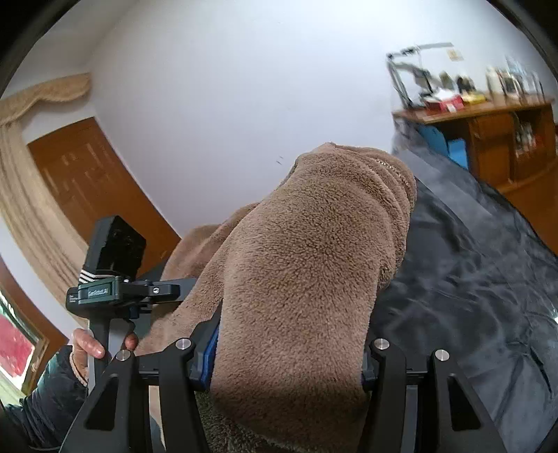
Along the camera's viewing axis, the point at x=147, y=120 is 130.9cm out.
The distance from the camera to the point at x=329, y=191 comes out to 9.9cm.
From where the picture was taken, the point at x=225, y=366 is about 6.9cm away.
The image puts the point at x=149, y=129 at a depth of 136.3cm.
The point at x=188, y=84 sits 117.5cm from the camera.
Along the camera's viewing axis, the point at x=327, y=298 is 7.6cm out.
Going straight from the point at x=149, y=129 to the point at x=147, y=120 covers 9.2cm.
